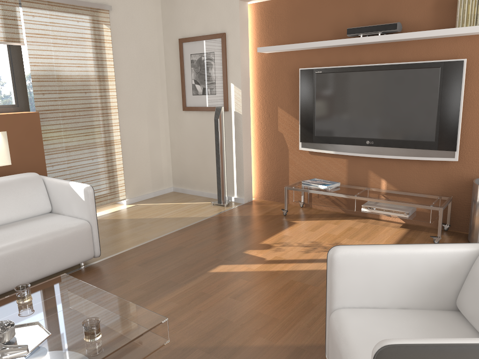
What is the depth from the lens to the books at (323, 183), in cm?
436.5
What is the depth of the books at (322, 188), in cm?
437.1
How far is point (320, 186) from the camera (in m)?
4.36
